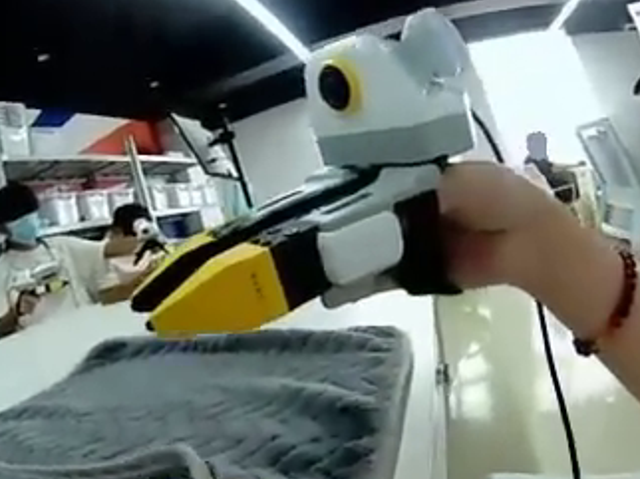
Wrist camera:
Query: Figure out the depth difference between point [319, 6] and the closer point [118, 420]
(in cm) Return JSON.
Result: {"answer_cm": 374.4}
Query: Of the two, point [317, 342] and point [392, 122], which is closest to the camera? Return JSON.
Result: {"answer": "point [392, 122]"}
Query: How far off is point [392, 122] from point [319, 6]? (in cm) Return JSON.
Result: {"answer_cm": 448.8}
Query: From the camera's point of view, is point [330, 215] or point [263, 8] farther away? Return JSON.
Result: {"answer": "point [263, 8]"}
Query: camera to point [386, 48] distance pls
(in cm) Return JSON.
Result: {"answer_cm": 17.7}
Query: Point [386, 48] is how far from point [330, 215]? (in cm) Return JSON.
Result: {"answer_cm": 8.4}
